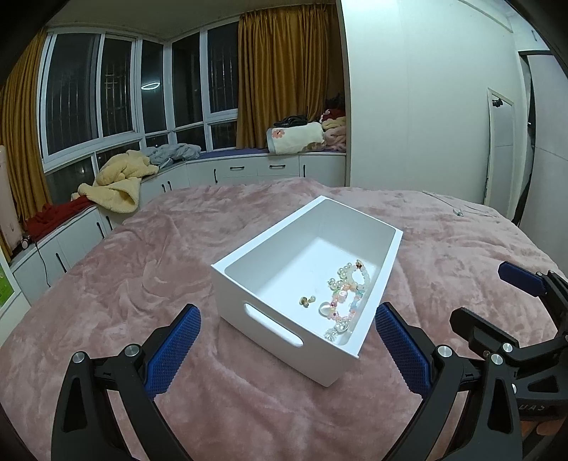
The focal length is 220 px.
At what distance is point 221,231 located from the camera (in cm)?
59.2

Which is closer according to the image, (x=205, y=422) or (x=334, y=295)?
(x=205, y=422)

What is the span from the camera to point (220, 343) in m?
0.267

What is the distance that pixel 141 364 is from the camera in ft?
0.198

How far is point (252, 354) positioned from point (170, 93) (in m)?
2.999

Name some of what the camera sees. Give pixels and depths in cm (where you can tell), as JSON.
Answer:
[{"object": "white plastic bin", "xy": [249, 284]}, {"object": "pink plush blanket", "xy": [124, 277], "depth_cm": 44.3}]

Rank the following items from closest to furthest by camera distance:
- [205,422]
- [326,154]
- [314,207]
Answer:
[205,422], [314,207], [326,154]

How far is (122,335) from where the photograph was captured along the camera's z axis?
0.984 ft

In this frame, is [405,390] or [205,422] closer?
[205,422]

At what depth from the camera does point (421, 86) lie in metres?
0.928

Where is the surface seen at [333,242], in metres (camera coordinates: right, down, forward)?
(0.105, -0.005, 0.474)

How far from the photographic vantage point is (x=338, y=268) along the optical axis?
0.418m

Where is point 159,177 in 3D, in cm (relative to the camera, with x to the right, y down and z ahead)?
(-101.3, -54.2, 148.0)

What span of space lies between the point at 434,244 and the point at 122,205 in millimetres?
1565

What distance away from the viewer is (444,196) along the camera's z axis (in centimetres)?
79.0

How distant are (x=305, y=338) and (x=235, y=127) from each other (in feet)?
8.076

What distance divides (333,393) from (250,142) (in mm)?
2288

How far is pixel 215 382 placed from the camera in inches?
8.36
